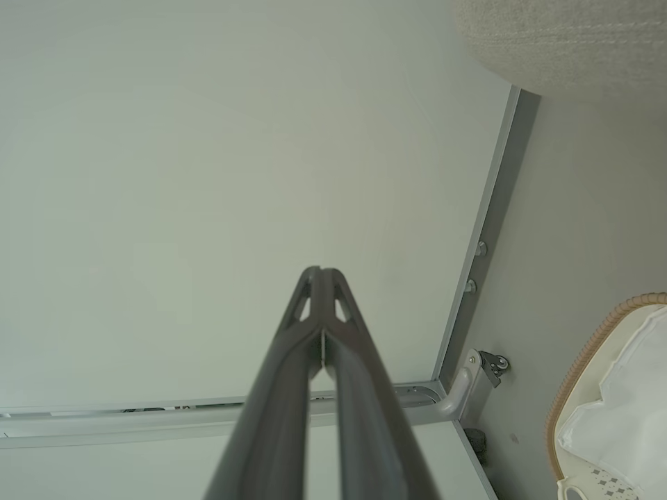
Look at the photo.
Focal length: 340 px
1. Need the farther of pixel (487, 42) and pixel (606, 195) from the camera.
Pixel (606, 195)
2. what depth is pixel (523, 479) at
Around 713mm
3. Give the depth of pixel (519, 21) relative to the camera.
Around 226mm
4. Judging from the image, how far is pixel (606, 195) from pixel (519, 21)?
Around 417mm
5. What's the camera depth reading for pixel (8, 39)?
Around 451mm
